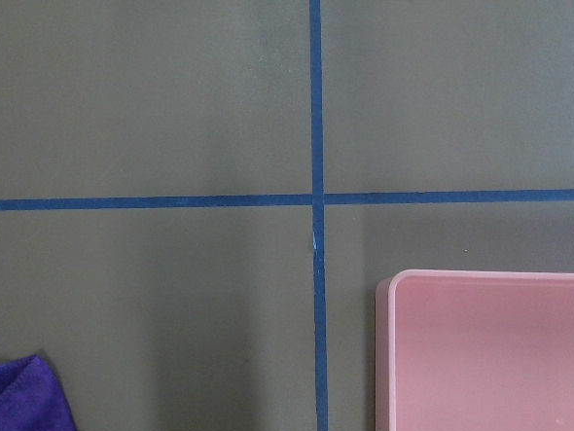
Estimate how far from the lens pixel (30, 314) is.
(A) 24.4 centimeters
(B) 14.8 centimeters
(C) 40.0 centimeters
(C) 40.0 centimeters
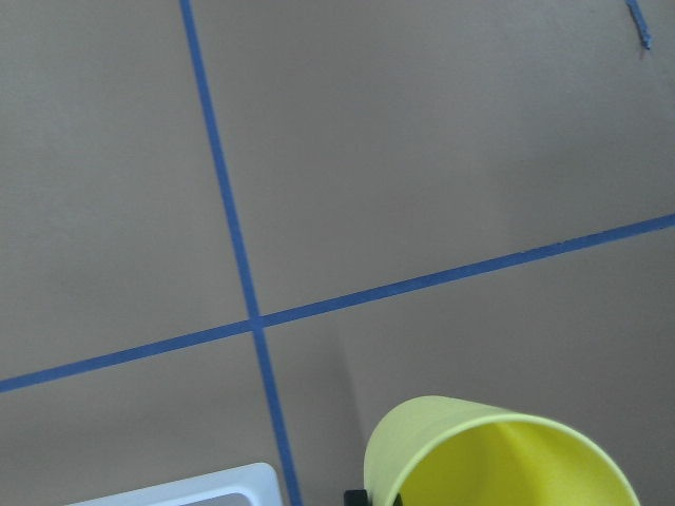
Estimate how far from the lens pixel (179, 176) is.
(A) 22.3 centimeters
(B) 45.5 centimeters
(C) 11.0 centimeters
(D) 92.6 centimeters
(B) 45.5 centimeters
